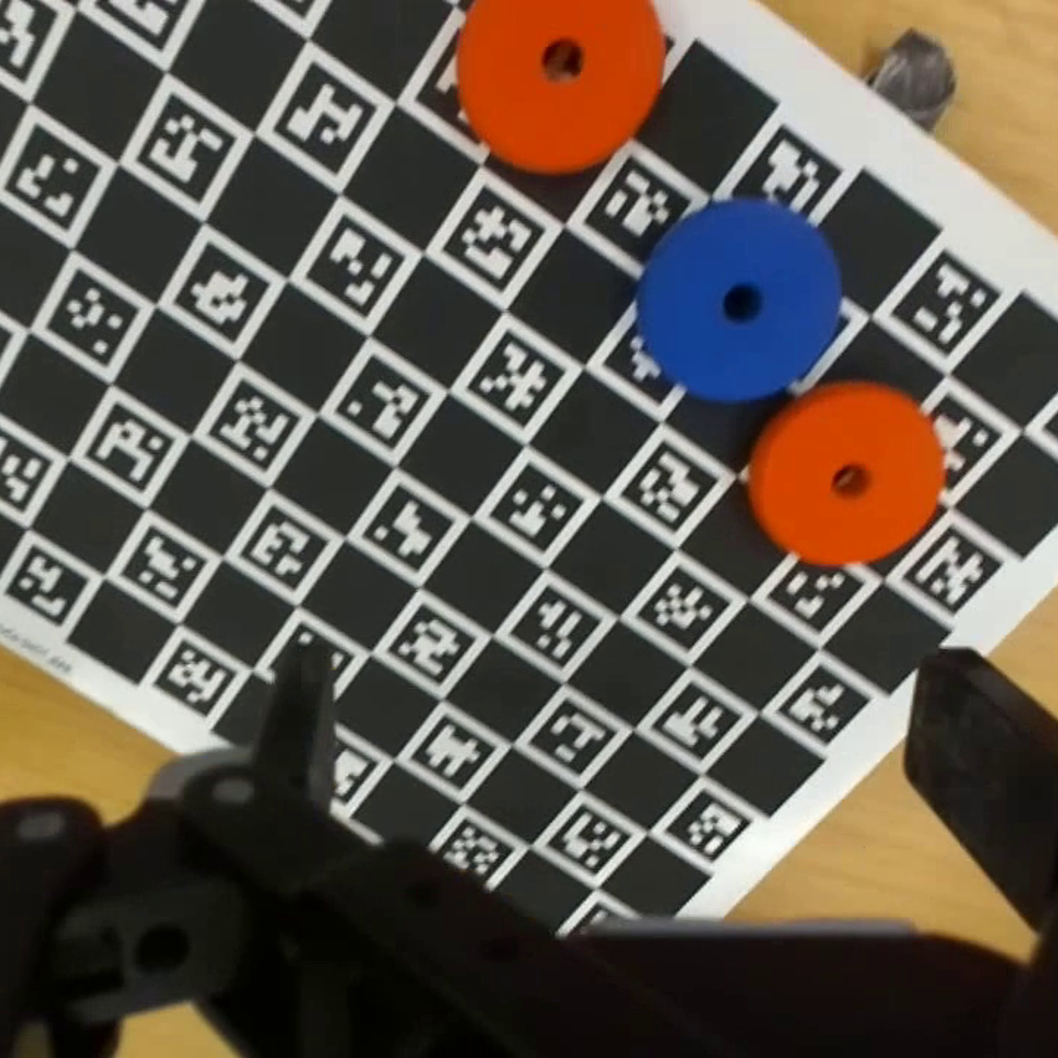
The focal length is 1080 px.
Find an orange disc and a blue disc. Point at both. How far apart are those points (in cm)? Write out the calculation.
Orange disc: at (523, 94), depth ≈ 19.4 cm
Blue disc: at (698, 301), depth ≈ 20.4 cm
Difference across the image ≈ 4.9 cm
Depth difference = 20.4 - 19.4 = 1.0 cm
Distance = sqrt(difference across the image^2 + depth difference^2) = sqrt(4.9^2 + 1.0^2) = 5.0 cm
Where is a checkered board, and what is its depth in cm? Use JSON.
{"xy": [212, 438], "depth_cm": 23.2}
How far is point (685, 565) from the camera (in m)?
0.23
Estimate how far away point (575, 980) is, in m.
0.08
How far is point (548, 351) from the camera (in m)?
0.22
